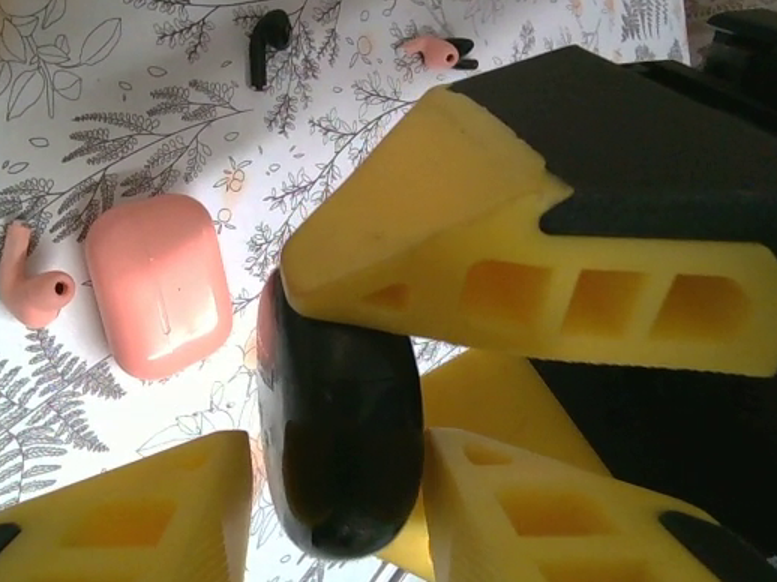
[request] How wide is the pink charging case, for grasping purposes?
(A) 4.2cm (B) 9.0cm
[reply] A
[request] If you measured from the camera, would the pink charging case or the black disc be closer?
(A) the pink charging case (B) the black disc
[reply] B
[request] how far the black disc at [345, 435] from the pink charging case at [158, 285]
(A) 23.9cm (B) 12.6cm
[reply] B
